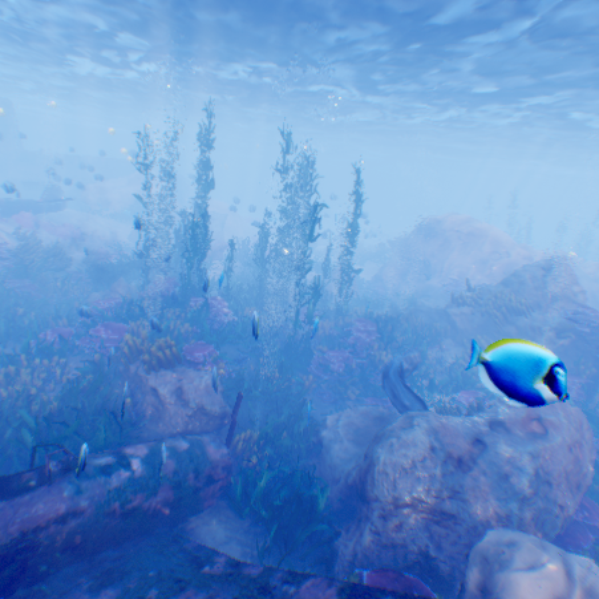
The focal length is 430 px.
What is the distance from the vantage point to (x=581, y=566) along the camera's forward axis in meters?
6.07

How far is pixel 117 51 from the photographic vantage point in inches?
894

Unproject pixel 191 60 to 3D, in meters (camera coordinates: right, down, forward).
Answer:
(-6.39, -14.18, 23.19)

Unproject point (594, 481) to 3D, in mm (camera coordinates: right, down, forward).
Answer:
(7040, 4274, 11555)

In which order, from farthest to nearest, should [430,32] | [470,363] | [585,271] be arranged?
[585,271], [430,32], [470,363]

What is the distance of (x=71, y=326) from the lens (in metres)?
14.8

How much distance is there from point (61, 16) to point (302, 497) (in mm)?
22424

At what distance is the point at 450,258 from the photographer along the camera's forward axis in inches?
1033

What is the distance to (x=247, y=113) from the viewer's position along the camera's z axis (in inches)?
1593

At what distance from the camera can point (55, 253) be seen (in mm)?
21056

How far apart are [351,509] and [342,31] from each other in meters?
17.1

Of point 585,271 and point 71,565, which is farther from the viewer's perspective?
point 585,271

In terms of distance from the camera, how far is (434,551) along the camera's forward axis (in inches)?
300

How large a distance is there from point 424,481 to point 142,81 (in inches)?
1315

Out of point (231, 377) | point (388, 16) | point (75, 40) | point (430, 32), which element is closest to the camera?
point (231, 377)

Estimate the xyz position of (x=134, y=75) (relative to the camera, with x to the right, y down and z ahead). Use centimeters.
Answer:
(-1209, -1648, 2847)

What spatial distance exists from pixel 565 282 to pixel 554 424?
29.7 ft

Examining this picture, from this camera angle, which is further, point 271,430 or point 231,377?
point 231,377

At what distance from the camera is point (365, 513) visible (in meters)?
8.13

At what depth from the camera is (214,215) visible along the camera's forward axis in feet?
122

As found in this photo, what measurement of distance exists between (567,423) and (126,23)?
876 inches

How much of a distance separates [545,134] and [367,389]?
31697 millimetres

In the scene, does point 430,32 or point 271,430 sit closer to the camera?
point 271,430
